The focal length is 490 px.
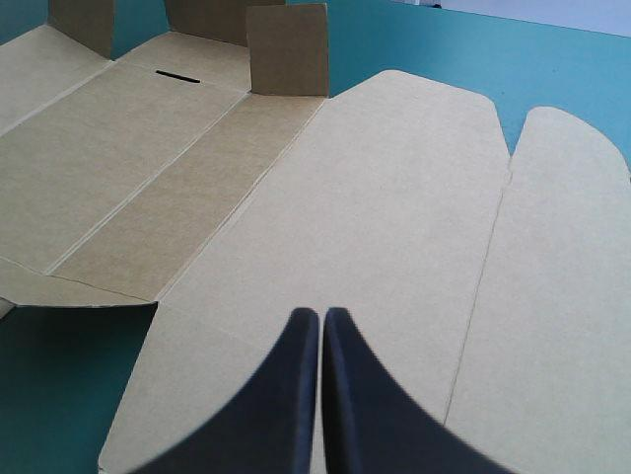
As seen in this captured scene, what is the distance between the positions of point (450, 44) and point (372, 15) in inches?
5.04

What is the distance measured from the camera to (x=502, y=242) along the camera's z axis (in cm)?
37.0

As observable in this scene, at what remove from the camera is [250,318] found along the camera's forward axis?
1.041 ft

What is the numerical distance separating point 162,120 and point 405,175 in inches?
9.58

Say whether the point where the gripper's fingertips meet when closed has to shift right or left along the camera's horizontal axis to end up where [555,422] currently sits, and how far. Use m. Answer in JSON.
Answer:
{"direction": "right", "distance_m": 0.132}

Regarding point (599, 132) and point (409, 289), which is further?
point (599, 132)

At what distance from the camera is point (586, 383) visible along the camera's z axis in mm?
287

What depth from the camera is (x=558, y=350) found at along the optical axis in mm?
304

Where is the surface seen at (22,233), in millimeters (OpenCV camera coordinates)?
(-218, 15, 368)

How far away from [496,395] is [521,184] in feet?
0.67

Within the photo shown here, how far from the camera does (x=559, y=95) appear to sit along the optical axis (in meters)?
0.53

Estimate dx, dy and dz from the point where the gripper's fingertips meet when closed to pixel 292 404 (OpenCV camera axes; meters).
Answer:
(-0.005, -0.002, -0.045)

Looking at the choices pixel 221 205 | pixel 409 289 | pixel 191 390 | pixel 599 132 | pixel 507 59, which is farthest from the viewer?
pixel 507 59

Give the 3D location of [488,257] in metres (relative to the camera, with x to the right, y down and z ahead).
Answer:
(0.128, 0.032, 0.359)

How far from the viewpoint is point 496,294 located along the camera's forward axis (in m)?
0.33

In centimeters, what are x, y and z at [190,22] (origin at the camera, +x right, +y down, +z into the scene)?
(-15.4, -24.0, 61.4)

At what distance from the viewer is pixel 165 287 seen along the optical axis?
33.5 centimetres

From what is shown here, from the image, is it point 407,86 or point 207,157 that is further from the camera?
point 407,86

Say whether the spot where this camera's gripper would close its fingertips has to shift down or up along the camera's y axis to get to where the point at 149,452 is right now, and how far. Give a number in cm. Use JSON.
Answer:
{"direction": "down", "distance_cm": 9.2}

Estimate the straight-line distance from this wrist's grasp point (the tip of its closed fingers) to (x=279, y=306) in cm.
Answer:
20.6

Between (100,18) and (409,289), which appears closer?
(409,289)

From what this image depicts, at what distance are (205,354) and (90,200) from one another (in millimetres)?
178

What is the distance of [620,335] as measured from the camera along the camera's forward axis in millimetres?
311

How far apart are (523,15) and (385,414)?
74.2cm

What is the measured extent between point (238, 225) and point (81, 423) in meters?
0.17

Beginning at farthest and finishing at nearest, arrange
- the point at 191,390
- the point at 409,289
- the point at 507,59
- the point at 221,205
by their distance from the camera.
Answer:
the point at 507,59, the point at 221,205, the point at 409,289, the point at 191,390

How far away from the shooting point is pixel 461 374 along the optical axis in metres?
0.29
